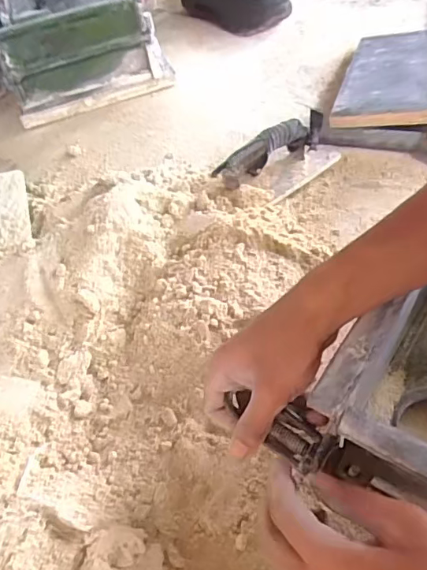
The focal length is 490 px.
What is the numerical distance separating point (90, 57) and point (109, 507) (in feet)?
2.018

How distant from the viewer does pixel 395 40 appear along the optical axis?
0.744 meters

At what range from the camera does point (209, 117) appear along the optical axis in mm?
722

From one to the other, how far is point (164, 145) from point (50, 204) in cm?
17.8

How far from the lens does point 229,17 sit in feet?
2.862

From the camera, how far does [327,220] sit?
0.570 meters

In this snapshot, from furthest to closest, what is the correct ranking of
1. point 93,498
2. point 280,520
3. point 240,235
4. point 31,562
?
point 240,235, point 93,498, point 31,562, point 280,520

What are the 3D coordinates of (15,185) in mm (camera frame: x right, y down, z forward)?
(-251, -126, 636)

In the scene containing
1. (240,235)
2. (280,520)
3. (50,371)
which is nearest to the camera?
(280,520)

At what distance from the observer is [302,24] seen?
34.95 inches

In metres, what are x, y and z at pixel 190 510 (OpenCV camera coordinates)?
(-0.017, 0.170, 0.368)

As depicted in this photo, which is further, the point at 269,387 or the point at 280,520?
the point at 269,387

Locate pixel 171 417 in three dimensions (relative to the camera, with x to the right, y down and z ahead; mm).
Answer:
(-36, 114, 423)

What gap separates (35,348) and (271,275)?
233 mm

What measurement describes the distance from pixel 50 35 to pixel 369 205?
0.485 m

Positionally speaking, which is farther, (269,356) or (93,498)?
(93,498)

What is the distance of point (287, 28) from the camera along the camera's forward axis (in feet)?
2.837

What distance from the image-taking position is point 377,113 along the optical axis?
2.039ft

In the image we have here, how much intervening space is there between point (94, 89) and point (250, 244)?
1.370ft

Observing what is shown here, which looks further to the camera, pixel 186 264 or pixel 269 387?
pixel 186 264

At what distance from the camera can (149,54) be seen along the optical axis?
0.735m

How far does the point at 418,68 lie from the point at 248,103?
0.763 feet

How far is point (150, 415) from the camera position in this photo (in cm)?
42.8
